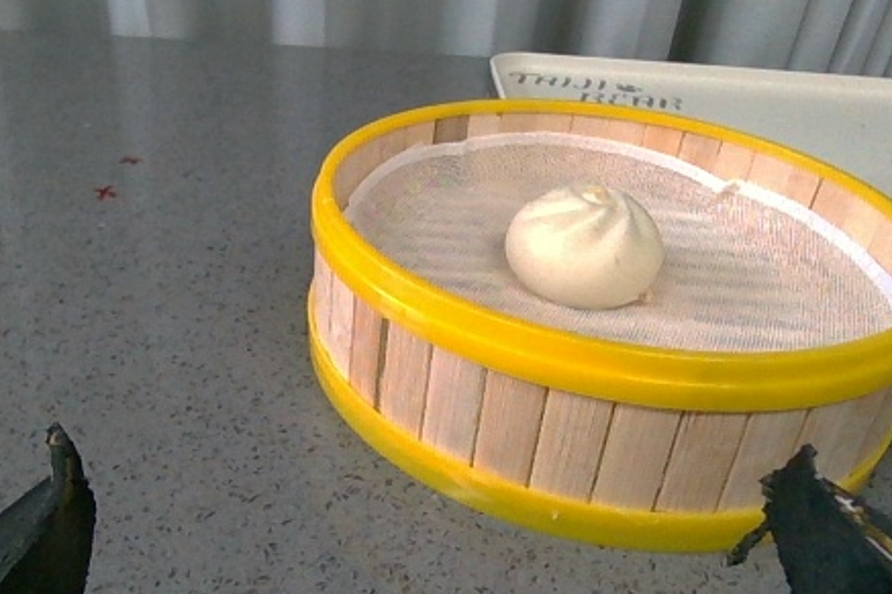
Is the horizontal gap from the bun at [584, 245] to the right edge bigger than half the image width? No
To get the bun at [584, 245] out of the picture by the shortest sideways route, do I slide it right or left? Right
